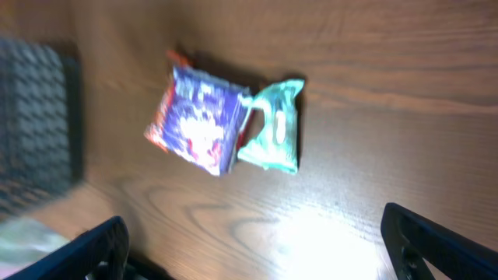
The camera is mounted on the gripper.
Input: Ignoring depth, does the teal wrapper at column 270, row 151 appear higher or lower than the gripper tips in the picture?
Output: higher
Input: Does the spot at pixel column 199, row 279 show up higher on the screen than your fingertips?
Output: no
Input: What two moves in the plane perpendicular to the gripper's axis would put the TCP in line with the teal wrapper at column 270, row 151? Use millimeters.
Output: right: 29 millimeters, down: 79 millimeters
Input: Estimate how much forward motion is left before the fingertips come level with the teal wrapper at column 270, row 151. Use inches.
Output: 8.6 inches
